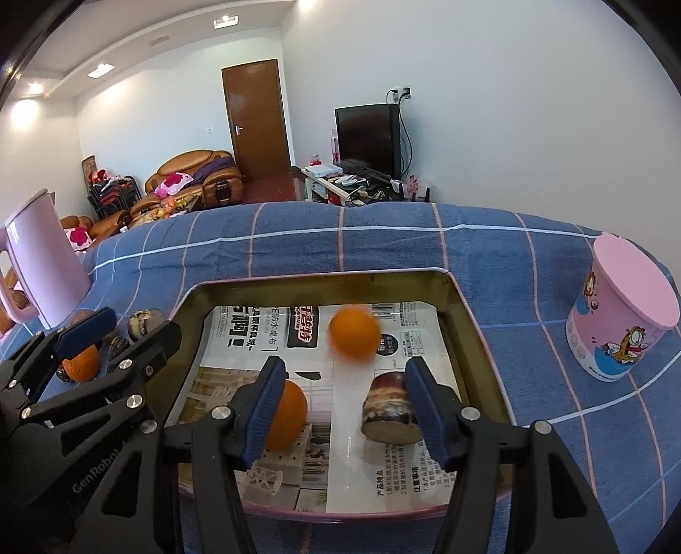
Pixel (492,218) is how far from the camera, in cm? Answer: 21.1
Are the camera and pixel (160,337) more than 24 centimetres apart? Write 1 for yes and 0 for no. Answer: 0
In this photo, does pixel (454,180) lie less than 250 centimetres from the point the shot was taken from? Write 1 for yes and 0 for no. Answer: 1
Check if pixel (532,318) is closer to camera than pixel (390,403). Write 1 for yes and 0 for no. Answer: 0
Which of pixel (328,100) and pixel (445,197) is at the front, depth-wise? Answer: pixel (445,197)
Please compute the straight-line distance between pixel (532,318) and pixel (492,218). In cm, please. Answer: 9.9
